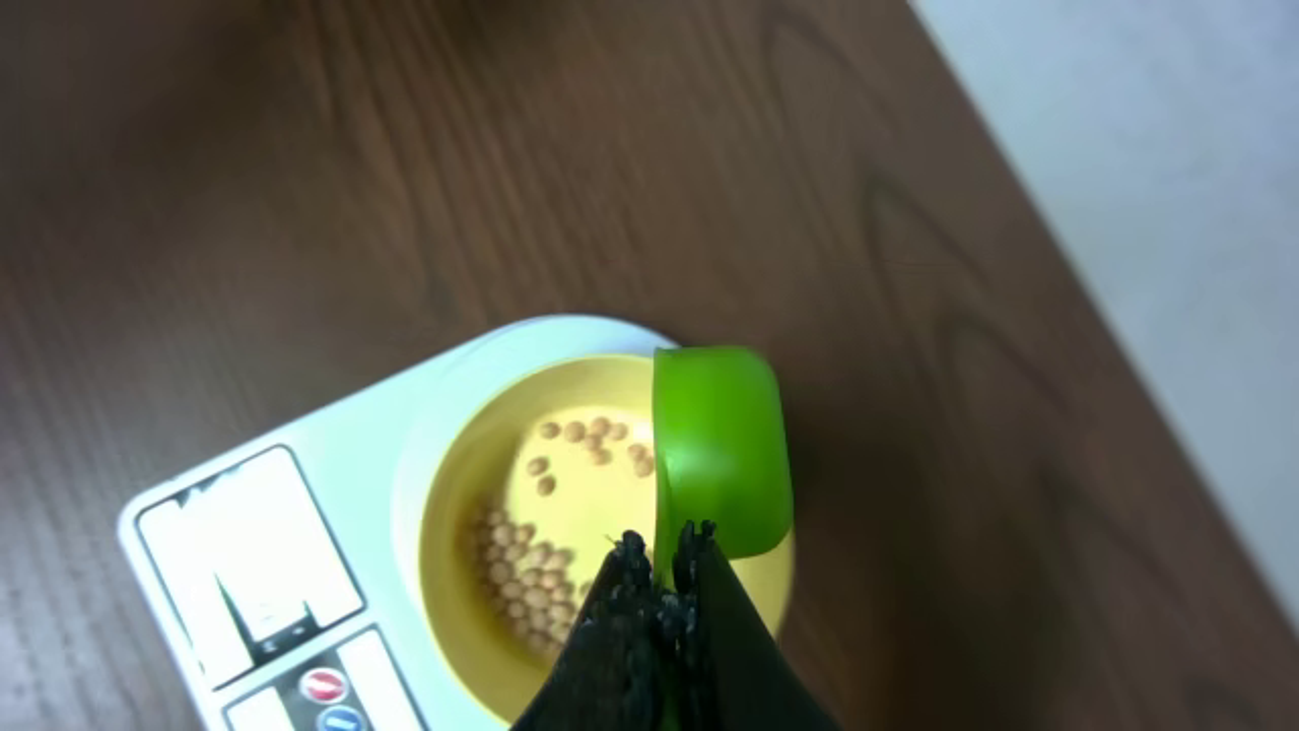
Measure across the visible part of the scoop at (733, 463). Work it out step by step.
Physical size ~ 2.3 cm
Edge pixels: (657, 465), (787, 463)
Size in the image = sqrt((787 - 657)**2 + (465 - 463)**2) = 130 px
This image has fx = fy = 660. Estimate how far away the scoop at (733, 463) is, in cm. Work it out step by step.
Depth = focal length * physical size / size in the image = 660 * 2.3 / 130 = 11.7 cm
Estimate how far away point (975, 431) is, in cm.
35.6
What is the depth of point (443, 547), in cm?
21.0
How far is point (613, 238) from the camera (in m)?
0.319
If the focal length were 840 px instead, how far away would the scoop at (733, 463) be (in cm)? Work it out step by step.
Depth = focal length * physical size / size in the image = 840 * 2.3 / 130 = 14.9 cm
